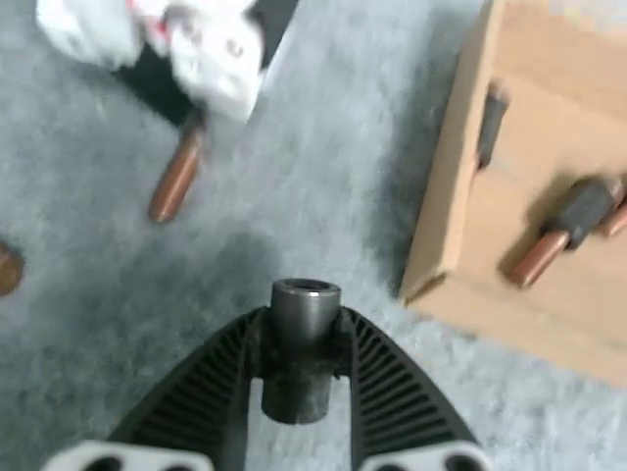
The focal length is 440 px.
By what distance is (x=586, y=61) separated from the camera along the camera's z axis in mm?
223

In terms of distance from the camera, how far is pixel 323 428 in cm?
15.2

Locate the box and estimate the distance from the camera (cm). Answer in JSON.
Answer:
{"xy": [459, 200], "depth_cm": 15.1}

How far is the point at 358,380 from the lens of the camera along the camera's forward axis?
0.097 meters

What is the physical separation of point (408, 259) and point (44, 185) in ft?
0.469

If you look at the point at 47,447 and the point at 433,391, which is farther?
the point at 47,447

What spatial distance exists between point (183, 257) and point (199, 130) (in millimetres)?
52

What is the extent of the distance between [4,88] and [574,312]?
253mm

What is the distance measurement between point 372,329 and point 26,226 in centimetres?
13.0

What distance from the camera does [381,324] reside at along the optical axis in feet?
0.560

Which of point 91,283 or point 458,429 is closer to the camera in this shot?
point 458,429

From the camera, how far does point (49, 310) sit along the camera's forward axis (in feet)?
0.489

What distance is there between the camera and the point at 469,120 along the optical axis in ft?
0.546

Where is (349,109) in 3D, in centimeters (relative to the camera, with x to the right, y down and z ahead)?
(1.1, -6.0, 20.9)

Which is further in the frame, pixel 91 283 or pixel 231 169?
pixel 231 169

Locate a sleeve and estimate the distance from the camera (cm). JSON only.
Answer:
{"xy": [305, 293], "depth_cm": 11.3}

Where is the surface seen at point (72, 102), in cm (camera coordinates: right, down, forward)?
(-10.3, -5.4, 18.1)

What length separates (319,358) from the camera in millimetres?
116

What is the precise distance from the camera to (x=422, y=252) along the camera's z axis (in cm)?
16.5
